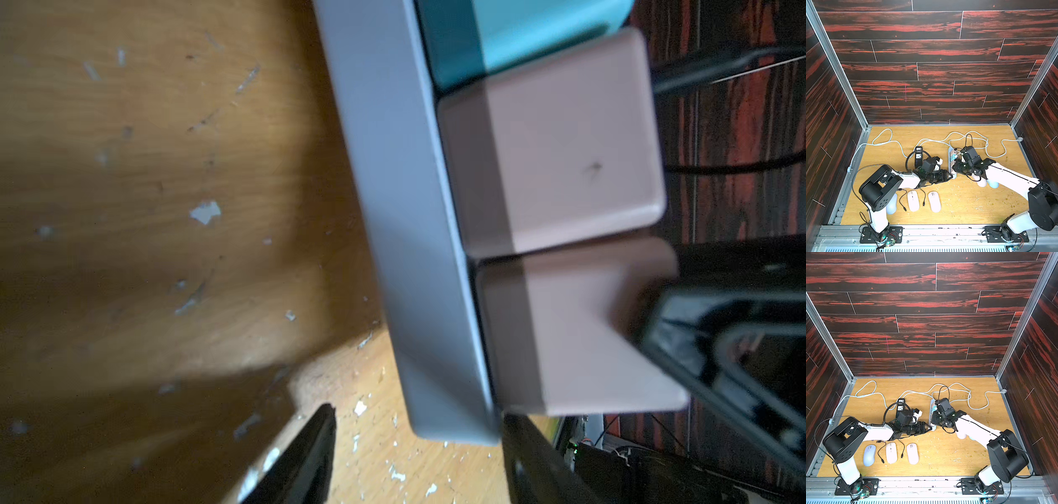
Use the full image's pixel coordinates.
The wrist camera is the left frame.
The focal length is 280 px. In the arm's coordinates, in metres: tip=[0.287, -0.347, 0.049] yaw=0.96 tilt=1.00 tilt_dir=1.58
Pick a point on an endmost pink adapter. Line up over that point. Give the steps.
Endmost pink adapter: pixel (566, 339)
Spot straight below the gripper: (413, 415)
Error right in the image ≈ 0.004 m
Error up in the image ≈ 0.029 m
Image right, in the arm's axes = (cos(yaw), sin(yaw)) = (cos(0.96), sin(0.96)) = (0.574, 0.819)
Image up, in the arm's axes = (-sin(yaw), cos(yaw)) = (-0.819, 0.574)
Move = error right * image right + error up * image up = 0.004 * (0.574, 0.819) + 0.029 * (-0.819, 0.574) = (-0.021, 0.020) m
Target = tip + move = (0.287, -0.347) + (-0.021, 0.020) = (0.266, -0.327) m
Length of the move = sqrt((-0.021)^2 + 0.020^2) = 0.029 m
Lined up before the move (within 0.02 m)? 0.029 >= 0.02, so no
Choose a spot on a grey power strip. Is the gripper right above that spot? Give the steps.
Grey power strip: pixel (392, 197)
Spot straight below the gripper: (413, 415)
Error right in the image ≈ -0.022 m
Error up in the image ≈ 0.063 m
Image right, in the arm's axes = (cos(yaw), sin(yaw)) = (cos(0.96), sin(0.96)) = (0.574, 0.819)
Image up, in the arm's axes = (-sin(yaw), cos(yaw)) = (-0.819, 0.574)
Move = error right * image right + error up * image up = -0.022 * (0.574, 0.819) + 0.063 * (-0.819, 0.574) = (-0.064, 0.018) m
Target = tip + move = (0.287, -0.347) + (-0.064, 0.018) = (0.223, -0.329) m
Length of the move = sqrt((-0.064)^2 + 0.018^2) = 0.066 m
Lined up (within 0.02 m)? 0.066 >= 0.02, so no
